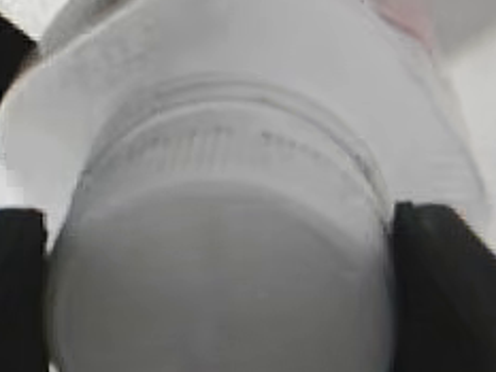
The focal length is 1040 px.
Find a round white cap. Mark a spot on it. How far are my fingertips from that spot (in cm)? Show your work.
Where the fingertips would meet: pixel (222, 282), depth ~ 12.1 cm
Round white cap: pixel (220, 281), depth ~ 10.9 cm
Ahead = object depth - fingertip depth = 10.9 - 12.1 = -1.2 cm
Right of the fingertips ~ 0.0 cm
Down from the fingertips ~ -0.3 cm
Total distance = sqrt(ahead**2 + right**2 + down**2) = sqrt((-1.2)**2 + 0.0**2 + (-0.3)**2) = 1.2 cm
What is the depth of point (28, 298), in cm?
10.5
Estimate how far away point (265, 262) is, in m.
0.108
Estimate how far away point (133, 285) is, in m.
0.109
